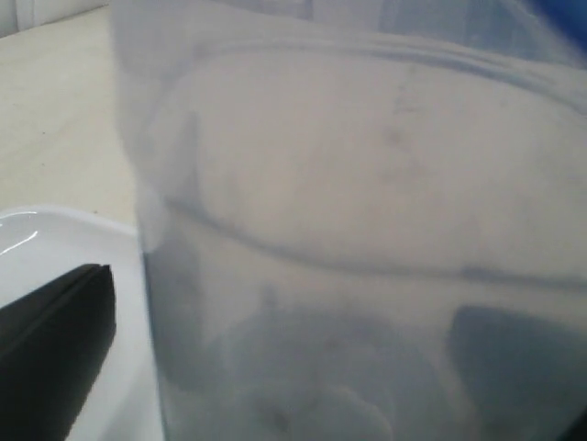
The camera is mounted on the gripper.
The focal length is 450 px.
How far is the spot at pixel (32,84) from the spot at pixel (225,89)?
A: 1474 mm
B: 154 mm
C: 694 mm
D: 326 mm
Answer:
B
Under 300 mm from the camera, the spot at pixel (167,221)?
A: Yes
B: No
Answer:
A
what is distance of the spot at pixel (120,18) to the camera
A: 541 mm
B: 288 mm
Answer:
A
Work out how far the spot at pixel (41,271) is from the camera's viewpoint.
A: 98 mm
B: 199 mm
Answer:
B
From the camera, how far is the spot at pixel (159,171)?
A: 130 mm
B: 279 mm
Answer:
B
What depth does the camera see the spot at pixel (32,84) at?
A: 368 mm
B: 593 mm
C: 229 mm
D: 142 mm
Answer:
A
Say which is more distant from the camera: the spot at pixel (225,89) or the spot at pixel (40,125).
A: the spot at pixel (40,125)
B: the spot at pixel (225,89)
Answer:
B
